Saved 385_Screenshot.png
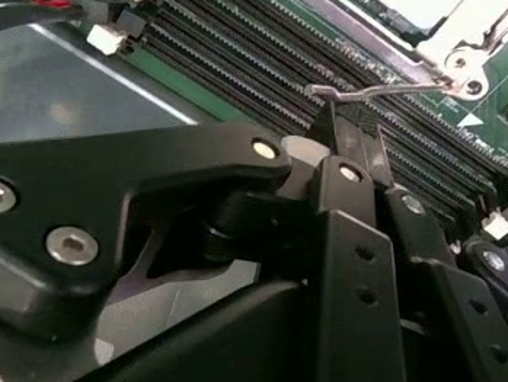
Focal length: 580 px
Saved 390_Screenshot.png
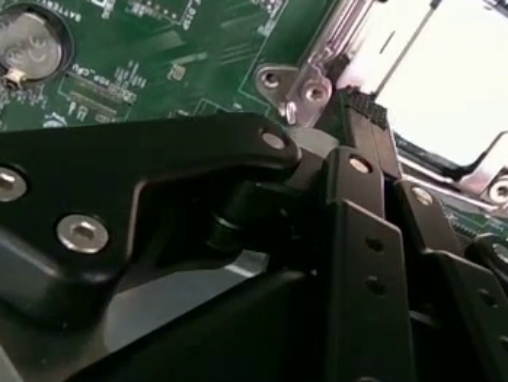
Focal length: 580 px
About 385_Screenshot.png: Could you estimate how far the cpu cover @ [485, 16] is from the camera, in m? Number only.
0.165

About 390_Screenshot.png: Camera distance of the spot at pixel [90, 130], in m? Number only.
0.095

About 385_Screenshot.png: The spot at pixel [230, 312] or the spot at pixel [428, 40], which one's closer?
spot at pixel [230, 312]

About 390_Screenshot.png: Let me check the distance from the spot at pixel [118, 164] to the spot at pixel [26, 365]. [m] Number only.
0.032

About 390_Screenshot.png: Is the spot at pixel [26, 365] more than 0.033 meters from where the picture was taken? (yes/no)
Yes.

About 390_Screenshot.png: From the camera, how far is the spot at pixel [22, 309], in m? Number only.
0.075

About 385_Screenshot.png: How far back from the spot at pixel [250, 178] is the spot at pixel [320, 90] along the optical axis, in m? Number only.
0.081

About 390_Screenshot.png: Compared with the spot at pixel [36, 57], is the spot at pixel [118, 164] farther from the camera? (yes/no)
No.

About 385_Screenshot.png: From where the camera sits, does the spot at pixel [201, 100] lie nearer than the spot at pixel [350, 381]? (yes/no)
No.

